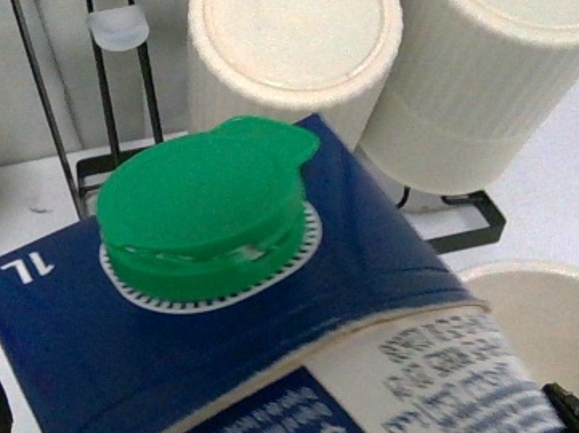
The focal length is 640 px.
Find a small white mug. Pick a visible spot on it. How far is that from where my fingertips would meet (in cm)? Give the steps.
Where the fingertips would meet: pixel (255, 388), depth: about 10.2 cm
Small white mug: pixel (292, 7), depth: about 21.8 cm
Forward = object depth - fingertip depth = 21.8 - 10.2 = 11.6 cm
Right of the fingertips: about 2.3 cm
Down from the fingertips: about -10.5 cm
Distance = sqrt(forward^2 + right^2 + down^2) = sqrt(11.6^2 + 2.3^2 + (-10.5)^2) = 15.8 cm
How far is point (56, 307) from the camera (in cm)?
8.6
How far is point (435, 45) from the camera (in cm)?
22.9
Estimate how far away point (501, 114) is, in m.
0.245
